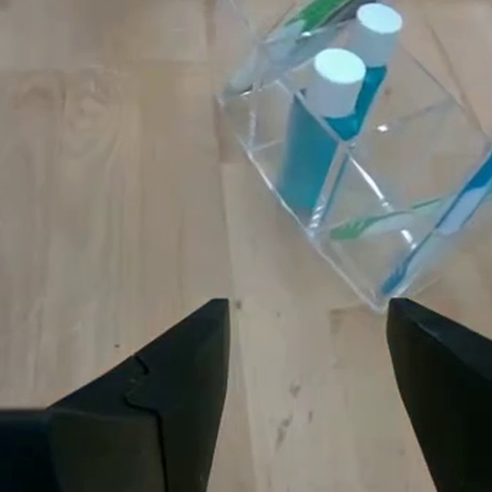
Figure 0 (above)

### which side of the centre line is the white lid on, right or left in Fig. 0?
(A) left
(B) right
(B)

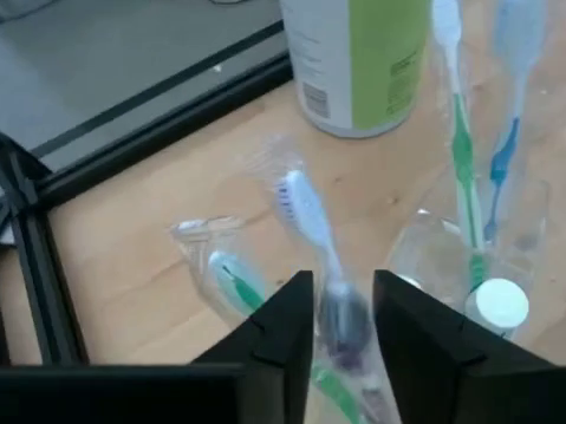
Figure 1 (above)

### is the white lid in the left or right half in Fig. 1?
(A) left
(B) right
(B)

